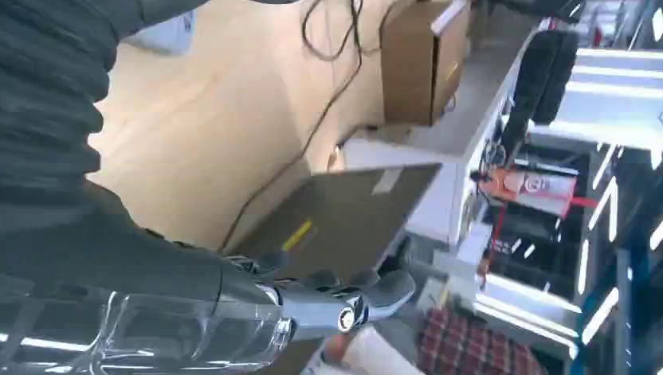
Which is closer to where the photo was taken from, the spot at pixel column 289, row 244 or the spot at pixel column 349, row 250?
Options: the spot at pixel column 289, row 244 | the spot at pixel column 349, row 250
the spot at pixel column 349, row 250
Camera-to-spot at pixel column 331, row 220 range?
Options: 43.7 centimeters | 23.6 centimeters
43.7 centimeters
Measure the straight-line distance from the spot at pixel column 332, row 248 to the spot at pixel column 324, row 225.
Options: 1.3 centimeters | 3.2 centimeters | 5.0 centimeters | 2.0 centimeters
5.0 centimeters
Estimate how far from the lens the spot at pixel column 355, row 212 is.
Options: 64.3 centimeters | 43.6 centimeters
43.6 centimeters
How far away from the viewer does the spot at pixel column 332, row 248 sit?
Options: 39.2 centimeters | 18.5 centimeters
39.2 centimeters
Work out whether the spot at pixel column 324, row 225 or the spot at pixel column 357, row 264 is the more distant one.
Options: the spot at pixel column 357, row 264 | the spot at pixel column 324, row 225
the spot at pixel column 324, row 225
